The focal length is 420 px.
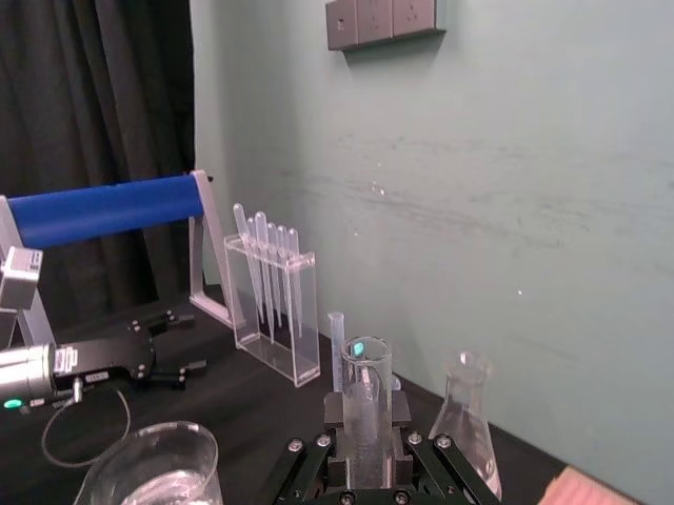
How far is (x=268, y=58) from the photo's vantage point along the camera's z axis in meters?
1.048

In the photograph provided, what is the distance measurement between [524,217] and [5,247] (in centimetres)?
72.7

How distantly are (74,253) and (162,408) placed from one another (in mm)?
735

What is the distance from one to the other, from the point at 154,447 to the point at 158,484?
0.035 metres

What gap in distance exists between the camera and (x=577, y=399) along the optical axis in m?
0.675

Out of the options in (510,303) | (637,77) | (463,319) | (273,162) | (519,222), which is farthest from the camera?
(273,162)

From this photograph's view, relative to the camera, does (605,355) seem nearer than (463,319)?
Yes

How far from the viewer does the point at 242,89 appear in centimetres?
117.0

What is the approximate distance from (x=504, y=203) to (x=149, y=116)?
0.740 metres

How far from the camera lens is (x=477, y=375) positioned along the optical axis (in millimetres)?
355

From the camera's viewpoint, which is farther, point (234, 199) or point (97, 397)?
point (234, 199)

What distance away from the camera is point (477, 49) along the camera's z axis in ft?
2.134

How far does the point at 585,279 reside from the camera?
61.9cm

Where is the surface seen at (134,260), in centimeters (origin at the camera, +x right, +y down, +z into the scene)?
(-52.6, 0.3, 105.1)

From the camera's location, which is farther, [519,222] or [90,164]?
[90,164]

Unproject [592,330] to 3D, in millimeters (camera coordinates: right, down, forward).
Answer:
(386, 110, 631)

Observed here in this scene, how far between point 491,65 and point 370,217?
39.0cm

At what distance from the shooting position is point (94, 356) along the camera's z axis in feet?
1.429

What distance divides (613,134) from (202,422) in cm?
65.3

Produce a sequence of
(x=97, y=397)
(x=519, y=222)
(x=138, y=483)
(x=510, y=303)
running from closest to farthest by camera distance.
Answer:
1. (x=138, y=483)
2. (x=97, y=397)
3. (x=519, y=222)
4. (x=510, y=303)

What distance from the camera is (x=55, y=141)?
100.0cm

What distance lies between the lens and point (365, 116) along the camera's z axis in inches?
33.78

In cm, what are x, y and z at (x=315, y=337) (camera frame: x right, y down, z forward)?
(-3.6, 11.0, 58.5)
